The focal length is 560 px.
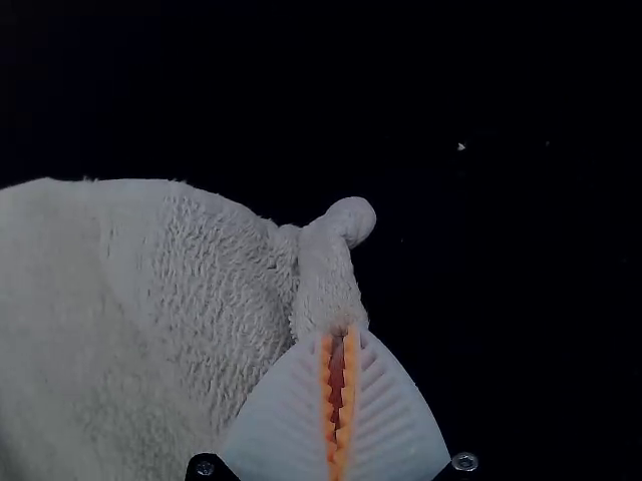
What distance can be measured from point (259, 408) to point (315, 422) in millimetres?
11

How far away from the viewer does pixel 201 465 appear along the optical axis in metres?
0.095

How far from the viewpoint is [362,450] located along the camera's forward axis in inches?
3.77

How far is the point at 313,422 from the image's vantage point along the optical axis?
0.333ft

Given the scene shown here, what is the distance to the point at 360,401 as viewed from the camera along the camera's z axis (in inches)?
4.11

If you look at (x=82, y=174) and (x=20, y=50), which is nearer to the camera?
(x=82, y=174)

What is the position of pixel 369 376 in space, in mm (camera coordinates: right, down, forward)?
(8, 25, 109)

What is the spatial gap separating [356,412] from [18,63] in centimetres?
28.9

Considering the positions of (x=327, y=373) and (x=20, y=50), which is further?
(x=20, y=50)

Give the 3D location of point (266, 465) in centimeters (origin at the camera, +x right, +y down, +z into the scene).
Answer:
(-1.1, 3.9, 9.3)

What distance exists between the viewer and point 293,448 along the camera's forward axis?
0.316ft

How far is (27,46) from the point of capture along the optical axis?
268 millimetres

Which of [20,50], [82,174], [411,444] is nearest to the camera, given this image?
[411,444]

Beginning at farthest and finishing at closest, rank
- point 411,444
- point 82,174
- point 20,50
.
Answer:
point 20,50 > point 82,174 > point 411,444

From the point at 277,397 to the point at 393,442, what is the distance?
25 mm

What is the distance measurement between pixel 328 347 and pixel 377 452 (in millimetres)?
29

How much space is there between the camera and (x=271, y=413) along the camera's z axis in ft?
0.338

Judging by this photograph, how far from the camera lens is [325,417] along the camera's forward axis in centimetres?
10.3

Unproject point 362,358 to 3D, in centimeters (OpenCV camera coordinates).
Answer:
(0.7, 2.2, 11.3)

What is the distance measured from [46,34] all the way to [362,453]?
0.972 feet

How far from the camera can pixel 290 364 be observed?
0.114 m
